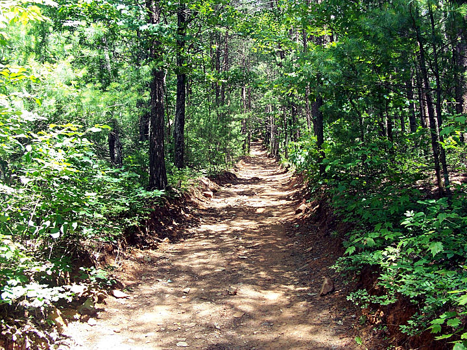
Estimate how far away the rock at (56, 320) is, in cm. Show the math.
Opposite edges: (50, 308), (64, 330)
Real size ~ 21.1 cm
Size in the image = sqrt((64 - 50)**2 + (330 - 308)**2) = 26 px
Focal length ~ 470 px
Depth = focal length * real size / size in the image = 470 * 21.1 / 26 = 381.4 cm
